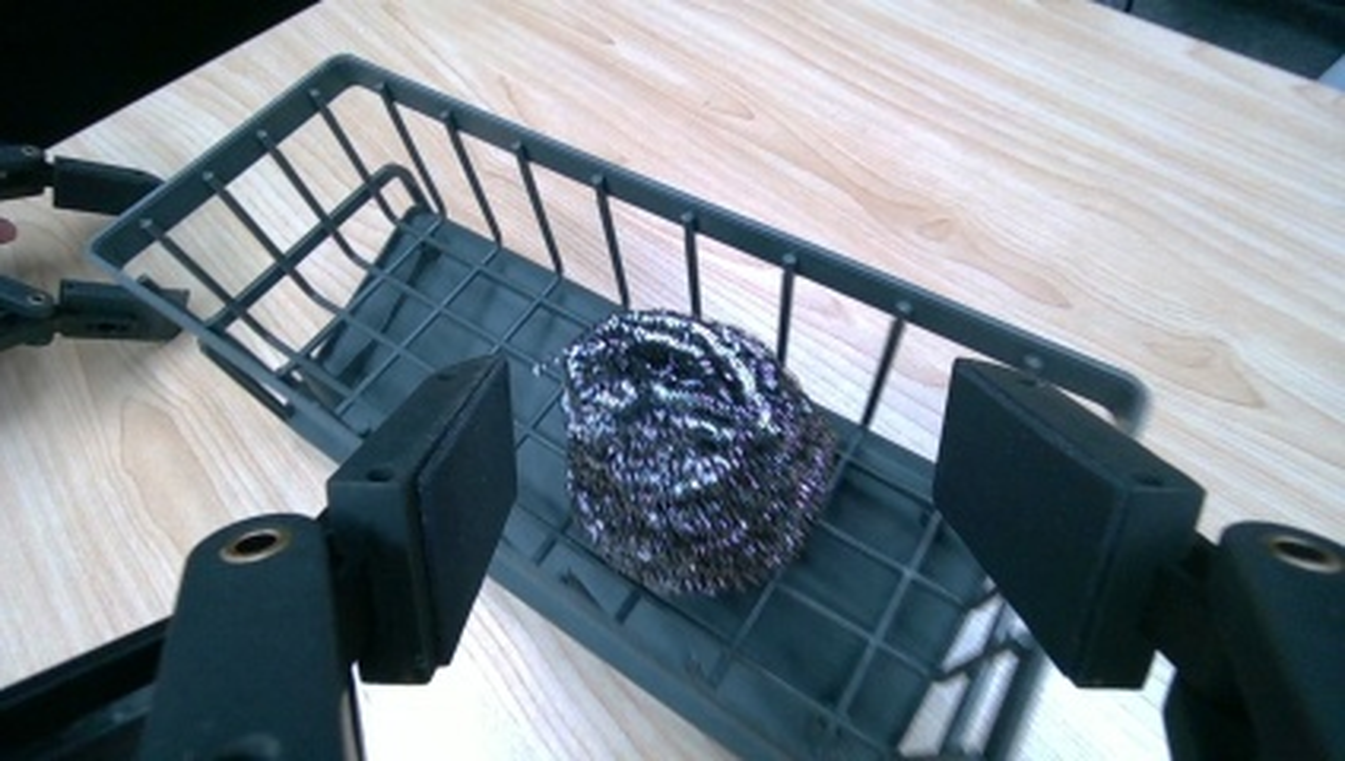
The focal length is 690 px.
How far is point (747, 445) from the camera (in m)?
0.131
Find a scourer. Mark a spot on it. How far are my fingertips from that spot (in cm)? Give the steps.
Where the fingertips would meet: pixel (725, 420), depth ≈ 11.2 cm
Scourer: pixel (699, 445), depth ≈ 13.2 cm
Forward = object depth - fingertip depth = 13.2 - 11.2 = 2.0 cm
Right of the fingertips ≈ -0.3 cm
Down from the fingertips ≈ 0.6 cm
Total distance = sqrt(forward^2 + right^2 + down^2) = sqrt(2.0^2 + (-0.3)^2 + 0.6^2) = 2.1 cm
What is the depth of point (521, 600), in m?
0.219
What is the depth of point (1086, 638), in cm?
7.2
